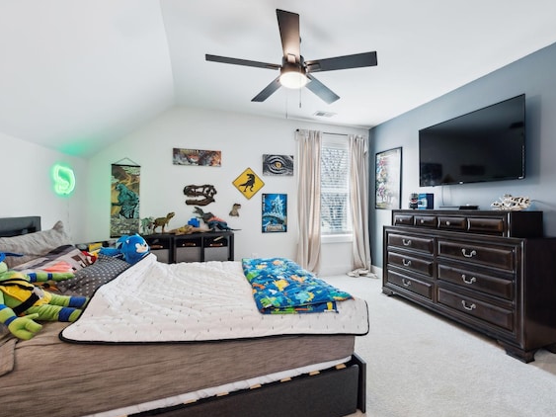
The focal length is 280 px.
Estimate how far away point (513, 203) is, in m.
2.56
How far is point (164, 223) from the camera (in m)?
3.75
